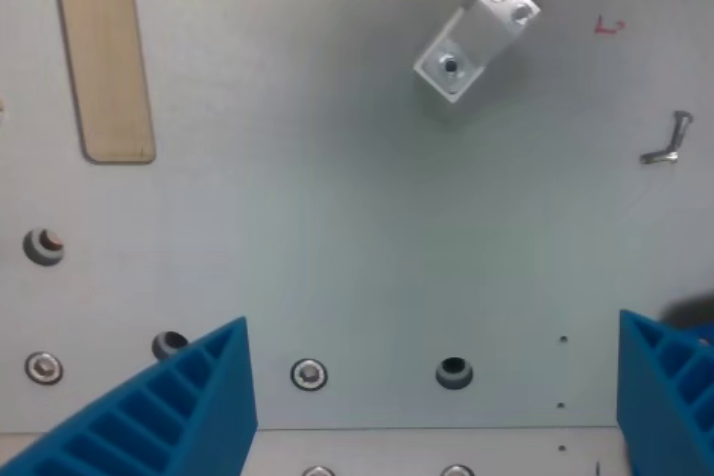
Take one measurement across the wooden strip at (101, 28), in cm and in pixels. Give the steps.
Actual span ≈ 3.0 cm
Endpoints: (66, 34), (137, 24)
Span in pixels = √((137 − 66)² + (34 − 24)²) = 72 px
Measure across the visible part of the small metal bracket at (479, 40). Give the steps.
Actual span ≈ 2.2 cm
Endpoints: (454, 16), (494, 55)
Span in pixels = √((494 − 454)² + (55 − 16)²) = 56 px
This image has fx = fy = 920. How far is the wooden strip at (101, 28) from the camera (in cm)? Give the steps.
Distance from the camera = focal length × actual span / span in pixels = 920 × 3.0 / 72 = 38.3 cm
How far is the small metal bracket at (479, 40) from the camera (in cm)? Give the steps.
Distance from the camera = focal length × actual span / span in pixels = 920 × 2.2 / 56 = 36.1 cm
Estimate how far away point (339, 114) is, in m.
0.391
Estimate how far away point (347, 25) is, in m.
0.377
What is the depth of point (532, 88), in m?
0.386
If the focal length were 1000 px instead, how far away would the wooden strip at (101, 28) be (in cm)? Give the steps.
Distance from the camera = focal length × actual span / span in pixels = 1000 × 3.0 / 72 = 41.7 cm
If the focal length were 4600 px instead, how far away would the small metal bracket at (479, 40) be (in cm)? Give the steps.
Distance from the camera = focal length × actual span / span in pixels = 4600 × 2.2 / 56 = 180.7 cm
